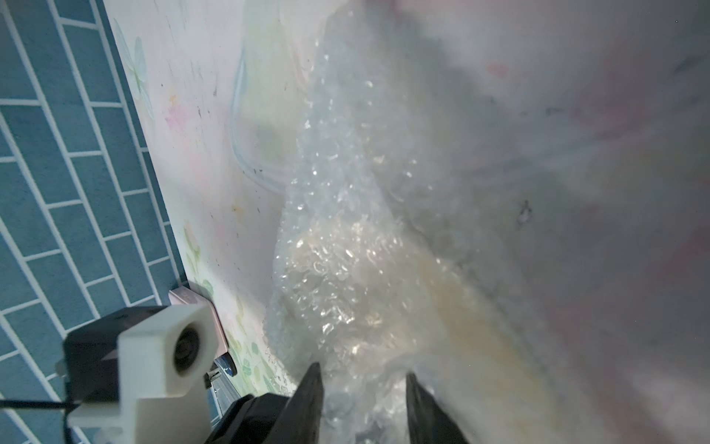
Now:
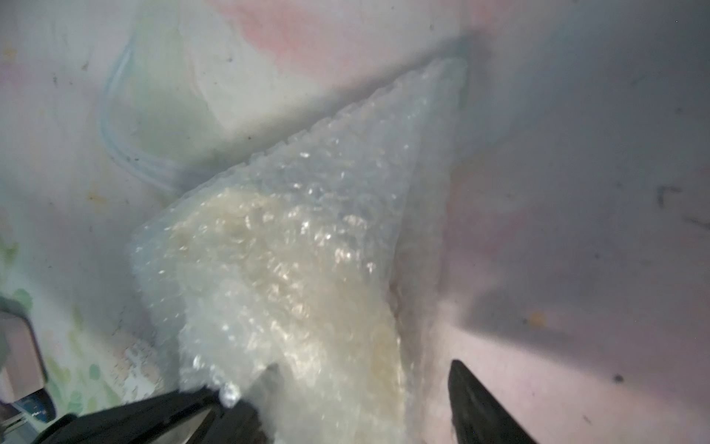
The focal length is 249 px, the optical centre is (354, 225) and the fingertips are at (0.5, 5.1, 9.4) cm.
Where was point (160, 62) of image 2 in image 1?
[267, 65]
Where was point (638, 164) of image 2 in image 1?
out of view
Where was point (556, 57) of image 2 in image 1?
out of view
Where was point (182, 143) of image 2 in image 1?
[294, 147]
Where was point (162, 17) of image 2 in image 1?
[264, 13]
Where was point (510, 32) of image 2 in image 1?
out of view
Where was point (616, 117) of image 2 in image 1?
out of view
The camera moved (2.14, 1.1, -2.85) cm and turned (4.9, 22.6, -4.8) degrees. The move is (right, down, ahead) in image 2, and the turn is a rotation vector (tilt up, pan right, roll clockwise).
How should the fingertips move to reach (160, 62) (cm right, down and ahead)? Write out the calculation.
Same point in image 1: (267, 65)
Lens distortion: small, but non-square pixels can throw off triangulation
Depth: about 14.7 cm
Right of the camera: about -11.5 cm
Down from the camera: about -9.0 cm
Offset = (right, down, depth) - fingertips = (-11.5, -9.0, 14.7) - (0.5, 5.1, 9.4) = (-12.0, -14.1, 5.3) cm
Between the fingers? no
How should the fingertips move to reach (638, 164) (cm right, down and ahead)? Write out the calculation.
Same point in image 1: out of view, so can't triangulate
Depth: about 8.1 cm
Right of the camera = (x - centre x) * depth / focal length = (638 - 354) * 8.1 / 249 = 9.2 cm
Down from the camera = (y - centre y) * depth / focal length = (164 - 225) * 8.1 / 249 = -2.0 cm
Offset = (right, down, depth) - fingertips = (9.2, -2.0, 8.1) - (0.5, 5.1, 9.4) = (8.7, -7.1, -1.3) cm
Between the fingers? no
